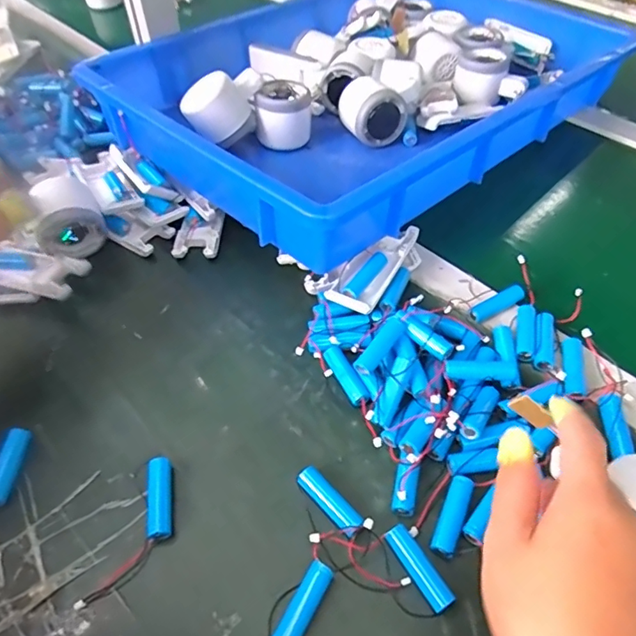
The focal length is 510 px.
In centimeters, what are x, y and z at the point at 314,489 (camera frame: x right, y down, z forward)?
(-0.2, 11.3, 33.6)

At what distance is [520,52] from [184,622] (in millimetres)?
716

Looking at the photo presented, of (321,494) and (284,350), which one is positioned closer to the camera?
(321,494)

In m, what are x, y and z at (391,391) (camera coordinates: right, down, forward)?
(0.051, 0.051, 0.356)

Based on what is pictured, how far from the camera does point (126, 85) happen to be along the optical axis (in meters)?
0.547

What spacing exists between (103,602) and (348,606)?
144 millimetres

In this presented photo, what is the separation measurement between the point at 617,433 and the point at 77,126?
1.974ft

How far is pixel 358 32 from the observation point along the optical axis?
24.79 inches

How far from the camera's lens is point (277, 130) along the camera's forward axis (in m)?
0.518

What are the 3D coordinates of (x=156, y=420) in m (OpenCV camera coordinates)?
(-0.118, 0.075, 0.374)

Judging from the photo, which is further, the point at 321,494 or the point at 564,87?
the point at 564,87

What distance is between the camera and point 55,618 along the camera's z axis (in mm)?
295

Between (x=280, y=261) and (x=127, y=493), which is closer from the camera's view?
(x=127, y=493)

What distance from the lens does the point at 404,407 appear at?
36.6cm

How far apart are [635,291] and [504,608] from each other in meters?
0.345

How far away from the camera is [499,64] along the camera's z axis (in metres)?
0.582

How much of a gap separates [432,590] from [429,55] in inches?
22.46

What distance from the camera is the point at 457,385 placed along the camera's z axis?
0.377 m

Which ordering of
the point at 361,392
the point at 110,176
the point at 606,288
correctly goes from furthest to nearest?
the point at 110,176 > the point at 606,288 > the point at 361,392

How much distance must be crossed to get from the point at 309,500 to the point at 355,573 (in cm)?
5.2

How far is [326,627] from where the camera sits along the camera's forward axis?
29.4 cm

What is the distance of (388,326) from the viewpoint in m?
0.383

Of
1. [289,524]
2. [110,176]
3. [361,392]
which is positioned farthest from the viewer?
[110,176]
